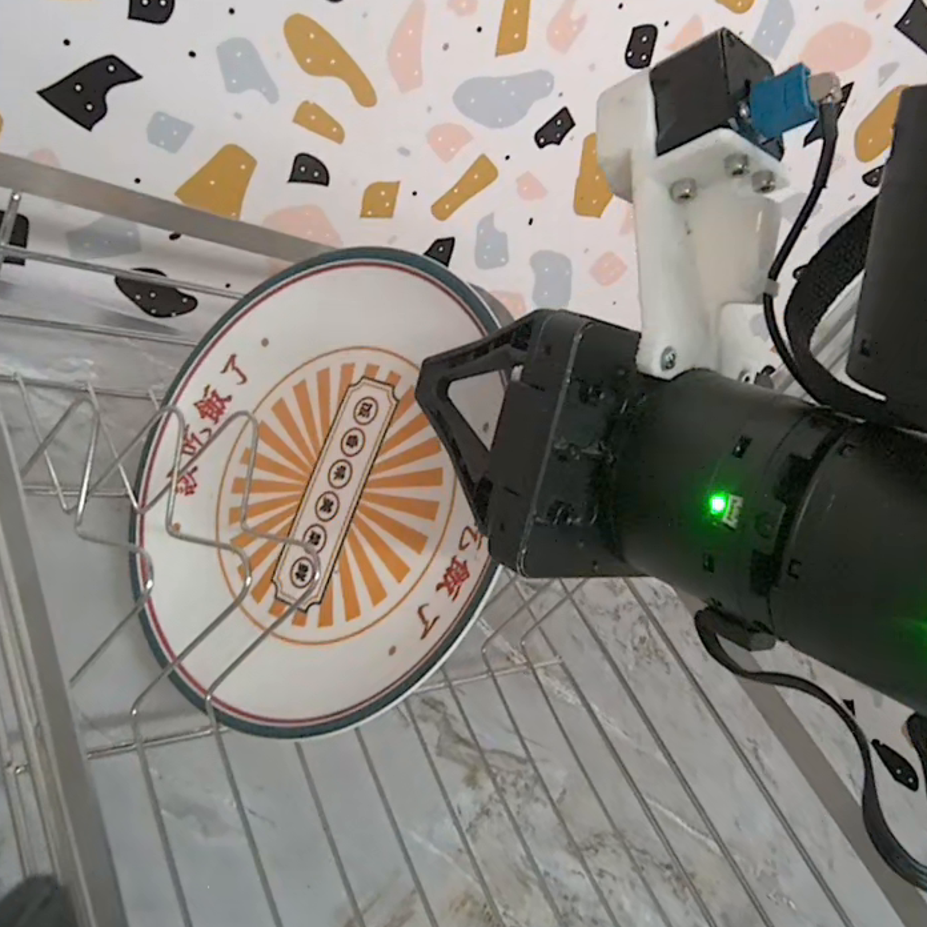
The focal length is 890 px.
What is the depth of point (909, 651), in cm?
18.4
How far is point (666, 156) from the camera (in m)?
0.249
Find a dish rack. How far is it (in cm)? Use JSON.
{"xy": [526, 926], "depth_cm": 38.5}
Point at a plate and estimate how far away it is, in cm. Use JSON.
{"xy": [313, 565], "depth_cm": 34.3}
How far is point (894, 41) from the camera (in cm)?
65.1
